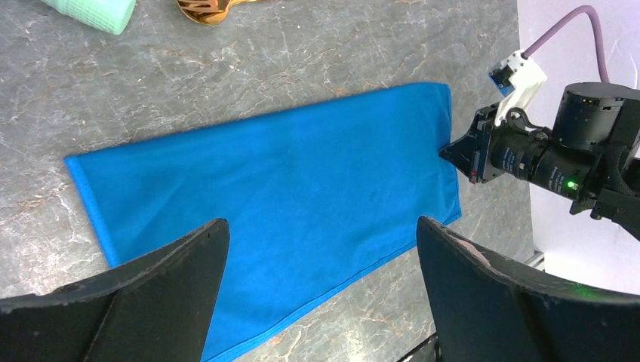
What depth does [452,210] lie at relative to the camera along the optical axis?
1.791 ft

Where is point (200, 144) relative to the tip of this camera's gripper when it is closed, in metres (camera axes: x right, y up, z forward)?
(-0.119, 0.055, 0.165)

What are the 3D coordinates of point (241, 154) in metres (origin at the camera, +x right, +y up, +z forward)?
(-0.087, 0.029, 0.339)

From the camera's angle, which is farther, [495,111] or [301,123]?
[495,111]

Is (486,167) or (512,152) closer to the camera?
(512,152)

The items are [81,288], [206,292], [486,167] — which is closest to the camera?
[81,288]

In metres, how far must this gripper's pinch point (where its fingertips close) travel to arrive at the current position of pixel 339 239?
0.27

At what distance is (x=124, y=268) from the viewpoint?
0.09 meters

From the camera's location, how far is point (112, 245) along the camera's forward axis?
279mm

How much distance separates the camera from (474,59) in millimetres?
567

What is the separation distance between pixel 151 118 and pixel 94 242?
117 mm

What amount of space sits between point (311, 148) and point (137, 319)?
1.051 feet

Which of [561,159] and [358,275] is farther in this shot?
[358,275]

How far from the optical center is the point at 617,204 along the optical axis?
306 millimetres

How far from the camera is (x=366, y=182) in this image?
0.44m

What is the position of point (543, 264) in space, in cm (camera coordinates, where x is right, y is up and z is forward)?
(51.1, -19.3, 75.8)

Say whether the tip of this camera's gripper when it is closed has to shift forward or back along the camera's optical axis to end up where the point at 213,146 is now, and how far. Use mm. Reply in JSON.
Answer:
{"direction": "forward", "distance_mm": 173}

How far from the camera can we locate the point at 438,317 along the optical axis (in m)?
0.12

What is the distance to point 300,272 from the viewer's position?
0.39 meters

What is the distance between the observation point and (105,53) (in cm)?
27.1

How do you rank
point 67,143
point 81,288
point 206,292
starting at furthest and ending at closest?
point 67,143 → point 206,292 → point 81,288

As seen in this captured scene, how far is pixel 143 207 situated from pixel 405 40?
403 millimetres

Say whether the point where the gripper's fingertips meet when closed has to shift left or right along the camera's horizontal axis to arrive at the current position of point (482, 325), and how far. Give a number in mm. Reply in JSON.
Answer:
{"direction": "right", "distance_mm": 44}

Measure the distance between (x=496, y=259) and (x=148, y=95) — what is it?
30.4cm

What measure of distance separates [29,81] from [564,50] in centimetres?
80.2

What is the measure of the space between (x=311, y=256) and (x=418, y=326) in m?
0.25

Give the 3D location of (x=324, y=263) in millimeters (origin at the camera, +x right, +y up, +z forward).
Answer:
(-1, -101, 404)
